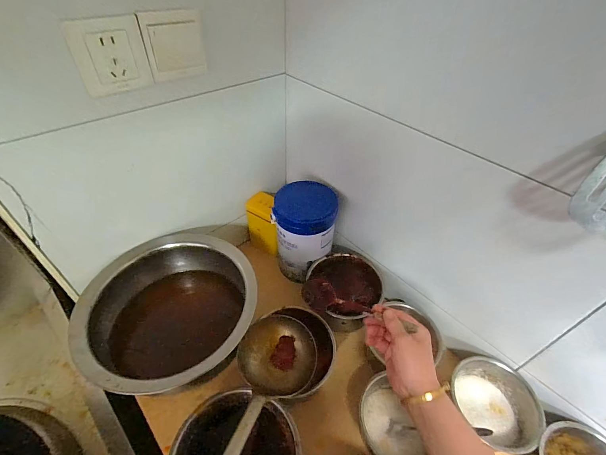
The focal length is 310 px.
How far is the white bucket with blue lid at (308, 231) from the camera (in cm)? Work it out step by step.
Edges: (310, 180), (292, 281)
True span ≈ 22.4 cm
Span in pixels = √((310 − 292)² + (281 − 180)²) = 103 px
Depth = focal length × true span ÷ span in pixels = 310 × 22.4 ÷ 103 = 67.4 cm
